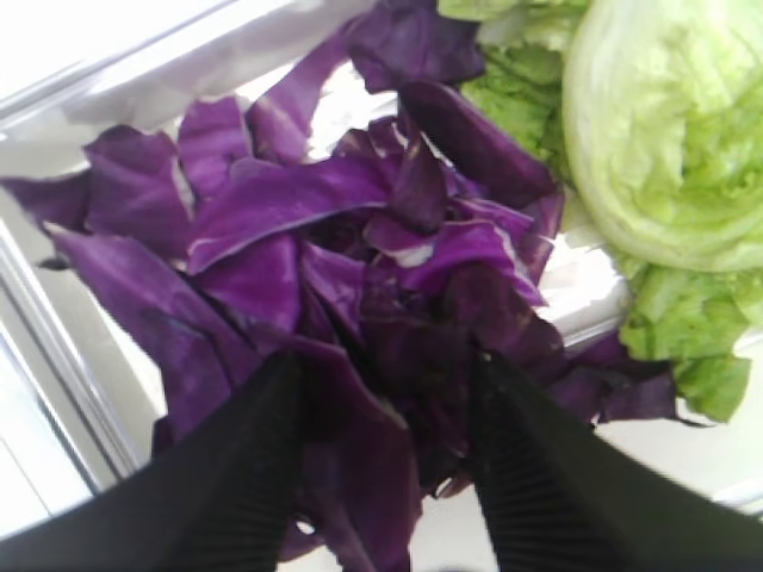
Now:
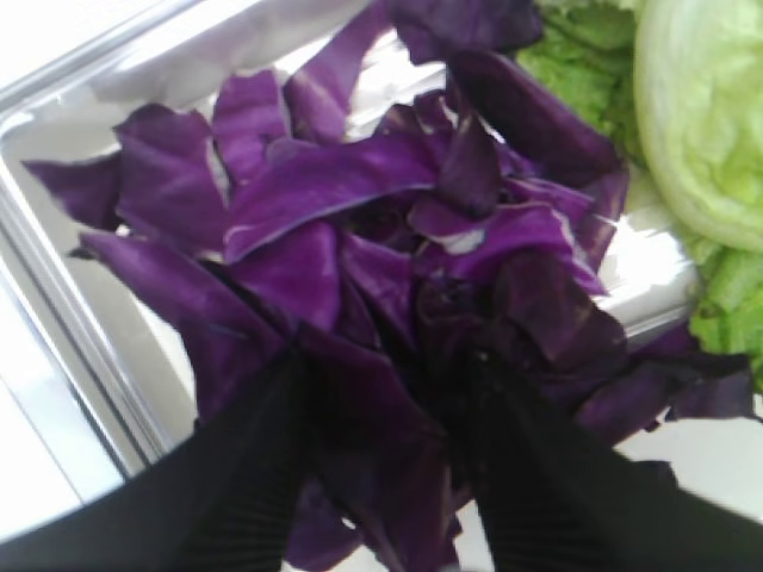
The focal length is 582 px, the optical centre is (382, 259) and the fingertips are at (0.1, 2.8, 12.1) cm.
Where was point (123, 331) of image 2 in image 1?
[89, 339]
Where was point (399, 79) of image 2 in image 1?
[355, 106]
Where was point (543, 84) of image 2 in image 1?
[485, 113]
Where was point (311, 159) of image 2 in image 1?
[273, 177]
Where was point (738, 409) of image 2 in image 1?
[661, 410]
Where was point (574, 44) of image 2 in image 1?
[513, 79]
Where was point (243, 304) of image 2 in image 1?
[209, 309]
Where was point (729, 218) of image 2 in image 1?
[649, 237]
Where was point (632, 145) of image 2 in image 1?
[566, 171]
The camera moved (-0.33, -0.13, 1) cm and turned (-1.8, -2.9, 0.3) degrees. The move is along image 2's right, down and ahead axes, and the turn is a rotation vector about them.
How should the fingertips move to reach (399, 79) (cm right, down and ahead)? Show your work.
Same point in image 1: (355, 106)
Lens distortion: small
With the camera's turn undone = (355, 106) rotated by (1.8, 2.9, -0.3) degrees = (384, 87)
Shift in x = 384 − 399 = -15 px
Pixels from centre = 384 − 382 = 2 px
Depth = (focal length × move right − pixels from centre × move ahead) / shift = (582 × (-0.33) − 2 × 1) / (-15) = (-192.06 − 2) / (-15) = -194.06 / (-15) = 12.9 cm
Right of the camera = (x − centre x) × depth / focal length = (399 − 382) × 12.9 / 582 = 0.4 cm
Down from the camera = (y − centre y) × depth / focal length = (79 − 259) × 12.9 / 582 = -4.0 cm
From the fingertips = (right, down, depth) − fingertips = (0.4, -4.0, 12.9) − (0.1, 2.8, 12.1) = (0.3, -6.8, 0.8) cm
Is that point where the fingertips would close? no
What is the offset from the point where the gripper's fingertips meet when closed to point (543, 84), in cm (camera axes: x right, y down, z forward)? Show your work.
Same point in image 1: (485, 113)
Lens distortion: small
With the camera's turn undone = (485, 113) rotated by (1.8, 2.9, -0.3) degrees = (516, 91)
Shift in x = 516 − 543 = -27 px
Pixels from centre = 516 − 382 = 134 px
Depth = (focal length × move right − pixels from centre × move ahead) / shift = (582 × (-0.33) − 134 × 1) / (-27) = (-192.06 − 134) / (-27) = -326.06 / (-27) = 12.1 cm
Right of the camera = (x − centre x) × depth / focal length = (543 − 382) × 12.1 / 582 = 3.3 cm
Down from the camera = (y − centre y) × depth / focal length = (84 − 259) × 12.1 / 582 = -3.6 cm
From the fingertips = (right, down, depth) − fingertips = (3.3, -3.6, 12.1) − (0.1, 2.8, 12.1) = (3.2, -6.4, 0.0) cm
Is that point where the fingertips would close? no
